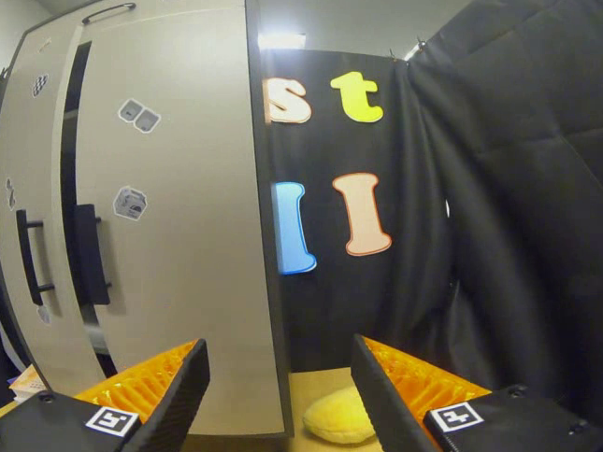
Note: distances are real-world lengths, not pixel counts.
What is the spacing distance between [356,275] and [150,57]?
0.950 meters

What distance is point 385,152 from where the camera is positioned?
3.720 feet

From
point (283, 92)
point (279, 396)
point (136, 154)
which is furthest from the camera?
point (283, 92)

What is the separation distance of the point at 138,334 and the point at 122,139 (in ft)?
1.035

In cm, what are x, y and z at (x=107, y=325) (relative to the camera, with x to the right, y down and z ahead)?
(-28.2, 17.0, 34.7)

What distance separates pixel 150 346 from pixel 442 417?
41.9 centimetres

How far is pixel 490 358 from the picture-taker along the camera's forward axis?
78.4cm

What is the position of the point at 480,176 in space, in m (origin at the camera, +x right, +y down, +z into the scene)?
(0.603, -0.183, 0.859)

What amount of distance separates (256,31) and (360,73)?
3.265 ft

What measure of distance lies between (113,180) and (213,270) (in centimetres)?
19.4

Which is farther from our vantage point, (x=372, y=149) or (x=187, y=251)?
(x=372, y=149)

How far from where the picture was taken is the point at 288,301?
0.950m

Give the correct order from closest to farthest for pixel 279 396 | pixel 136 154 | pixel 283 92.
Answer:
pixel 136 154
pixel 279 396
pixel 283 92

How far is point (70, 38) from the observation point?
0.969 feet

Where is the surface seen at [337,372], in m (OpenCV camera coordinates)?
(0.144, 0.613, 0.976)

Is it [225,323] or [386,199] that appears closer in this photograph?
[225,323]

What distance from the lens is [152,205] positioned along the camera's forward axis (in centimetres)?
35.0

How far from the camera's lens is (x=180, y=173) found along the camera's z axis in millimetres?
354

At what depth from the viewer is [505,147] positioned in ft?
2.351

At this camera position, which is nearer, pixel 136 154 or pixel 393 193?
pixel 136 154

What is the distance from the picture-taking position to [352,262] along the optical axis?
1.033 m

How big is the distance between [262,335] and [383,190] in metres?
0.866

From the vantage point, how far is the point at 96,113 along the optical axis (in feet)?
1.044
